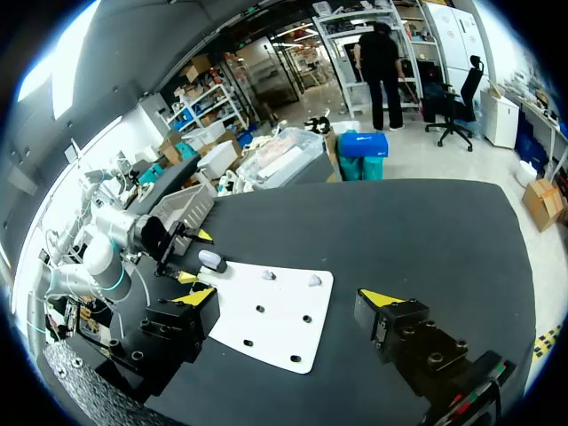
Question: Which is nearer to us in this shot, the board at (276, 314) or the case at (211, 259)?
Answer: board

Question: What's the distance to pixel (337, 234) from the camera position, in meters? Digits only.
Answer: 0.327

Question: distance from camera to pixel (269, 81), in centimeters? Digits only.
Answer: 413.8

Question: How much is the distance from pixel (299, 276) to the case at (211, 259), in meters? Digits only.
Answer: 0.166

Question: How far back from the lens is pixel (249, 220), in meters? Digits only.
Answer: 0.457

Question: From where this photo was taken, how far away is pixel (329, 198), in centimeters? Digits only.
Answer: 39.7

